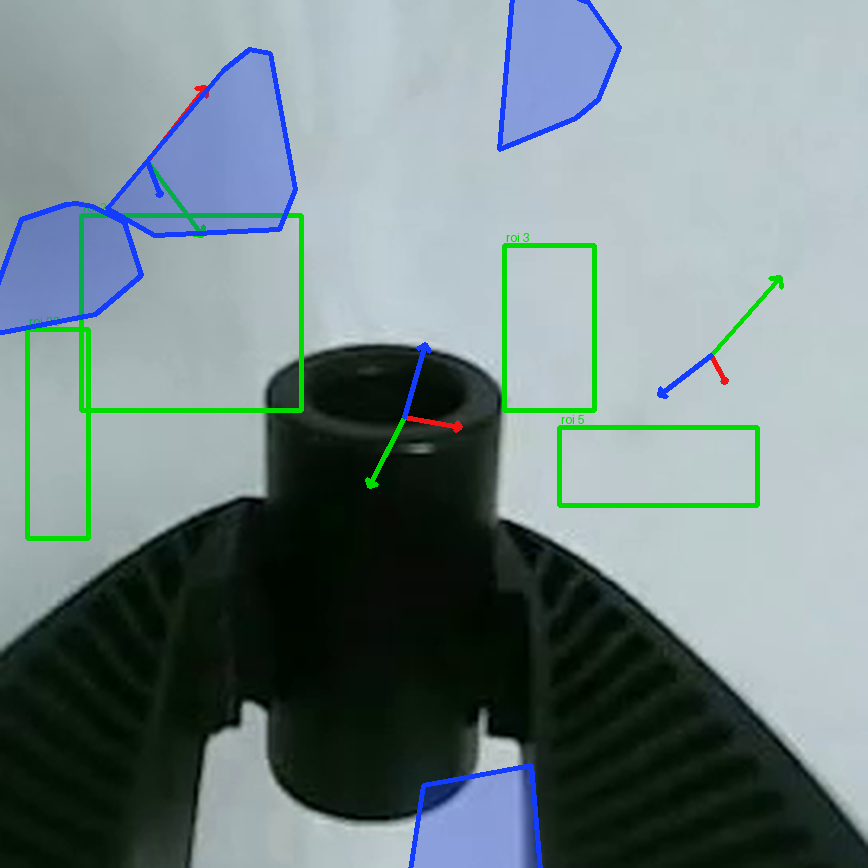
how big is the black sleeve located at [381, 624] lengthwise 4.5 centimeters
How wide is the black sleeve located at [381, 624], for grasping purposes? 2.5 centimeters
